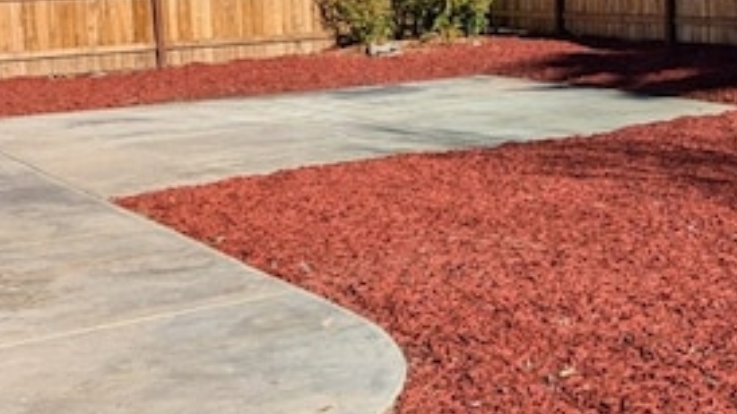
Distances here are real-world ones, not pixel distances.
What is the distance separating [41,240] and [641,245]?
3168 millimetres

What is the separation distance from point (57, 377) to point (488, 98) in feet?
27.5

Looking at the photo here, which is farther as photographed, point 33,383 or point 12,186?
point 12,186

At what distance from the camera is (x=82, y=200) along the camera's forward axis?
7.67 m

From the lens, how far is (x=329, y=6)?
17708 mm

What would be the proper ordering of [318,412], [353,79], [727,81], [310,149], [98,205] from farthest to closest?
[353,79]
[727,81]
[310,149]
[98,205]
[318,412]

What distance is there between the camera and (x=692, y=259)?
5.31m

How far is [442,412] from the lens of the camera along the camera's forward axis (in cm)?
379

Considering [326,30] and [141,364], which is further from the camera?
[326,30]

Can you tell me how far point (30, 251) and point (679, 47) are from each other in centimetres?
1043

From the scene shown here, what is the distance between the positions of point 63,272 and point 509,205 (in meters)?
2.41

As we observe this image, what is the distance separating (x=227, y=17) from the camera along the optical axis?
17.1 m

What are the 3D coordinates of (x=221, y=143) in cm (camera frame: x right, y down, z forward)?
(-117, -52, 987)

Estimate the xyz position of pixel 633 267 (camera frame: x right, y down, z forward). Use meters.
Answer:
(1.20, 0.28, 5.27)

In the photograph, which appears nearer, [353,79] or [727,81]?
[727,81]

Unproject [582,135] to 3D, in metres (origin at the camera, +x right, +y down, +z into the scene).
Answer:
(1.68, -0.56, 9.16)

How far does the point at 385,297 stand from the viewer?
5128 millimetres

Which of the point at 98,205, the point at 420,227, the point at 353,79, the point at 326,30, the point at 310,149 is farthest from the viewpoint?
the point at 326,30

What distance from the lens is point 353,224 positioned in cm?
650

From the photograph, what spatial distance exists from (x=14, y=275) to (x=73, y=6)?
1089 cm

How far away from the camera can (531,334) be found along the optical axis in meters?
4.46

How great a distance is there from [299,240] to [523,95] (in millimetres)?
6521

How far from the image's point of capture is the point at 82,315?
16.7 feet
